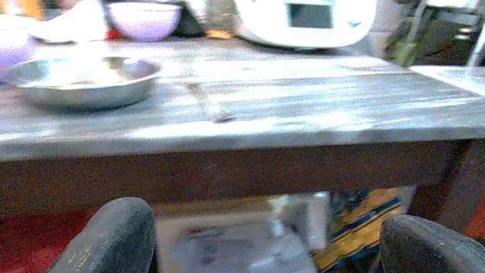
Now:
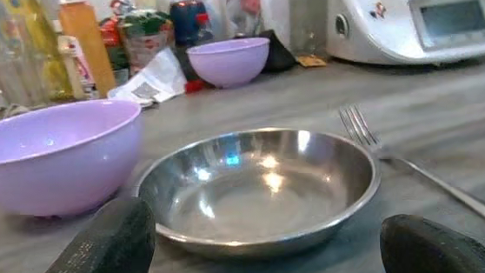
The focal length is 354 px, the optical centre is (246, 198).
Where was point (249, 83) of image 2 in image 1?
[160, 41]
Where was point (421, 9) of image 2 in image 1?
[290, 5]
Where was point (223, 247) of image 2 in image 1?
[47, 90]
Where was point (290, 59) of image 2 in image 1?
[199, 29]
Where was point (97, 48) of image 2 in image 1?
out of view
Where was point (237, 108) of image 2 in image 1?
[134, 52]
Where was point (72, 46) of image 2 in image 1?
out of view
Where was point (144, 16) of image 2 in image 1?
out of view
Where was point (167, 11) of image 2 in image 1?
out of view
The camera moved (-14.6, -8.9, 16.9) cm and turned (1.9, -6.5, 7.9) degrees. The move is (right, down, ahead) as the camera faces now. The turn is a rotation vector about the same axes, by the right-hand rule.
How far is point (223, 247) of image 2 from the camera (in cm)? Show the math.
In image 1: (47, 90)
Lens distortion: small
Corrected for the turn = (47, 90) rotated by (-1.9, 6.5, -7.9) degrees = (87, 132)
Disparity in x = 87 − 223 = -136 px
Pixels from centre = 87 − 246 = -159 px
Depth = (focal length × move right − pixels from centre × move ahead) ÷ disparity = (354 × (-14.6) − (-159) × 16.9) ÷ (-136) = (-5168.4 − (-2687.1)) ÷ (-136) = -2481.3 ÷ (-136) = 18.2 cm
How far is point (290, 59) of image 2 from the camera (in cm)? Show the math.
In image 1: (199, 29)
Lens distortion: small
Corrected for the turn = (199, 29) rotated by (-1.9, 6.5, -7.9) degrees = (218, 50)
Disparity in x = 218 − 290 = -72 px
Pixels from centre = 218 − 246 = -28 px
Depth = (focal length × move right − pixels from centre × move ahead) ÷ disparity = (354 × (-14.6) − (-28) × 16.9) ÷ (-72) = (-5168.4 − (-473.2)) ÷ (-72) = -4695.2 ÷ (-72) = 65.2 cm
